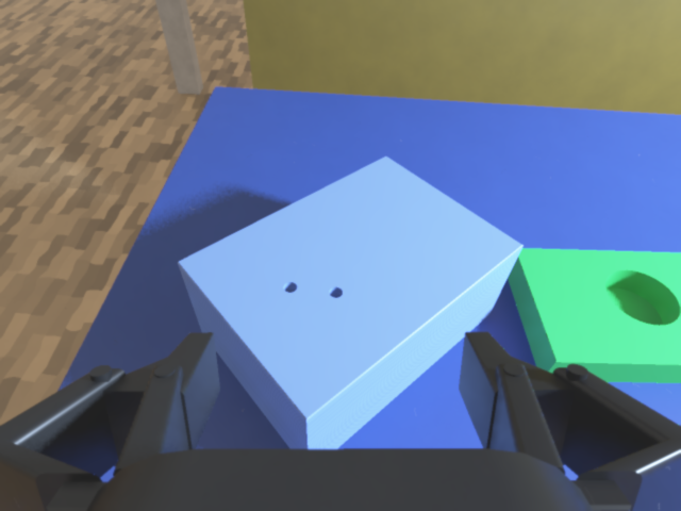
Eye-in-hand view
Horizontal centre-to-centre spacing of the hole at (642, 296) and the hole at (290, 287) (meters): 0.215 m
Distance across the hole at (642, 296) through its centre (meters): 0.043 m
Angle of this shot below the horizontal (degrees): 47°
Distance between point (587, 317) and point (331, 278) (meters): 0.158 m
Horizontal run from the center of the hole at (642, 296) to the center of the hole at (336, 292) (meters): 0.194 m
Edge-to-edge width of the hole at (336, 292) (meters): 0.007 m
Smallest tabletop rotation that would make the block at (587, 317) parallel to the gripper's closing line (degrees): 0°
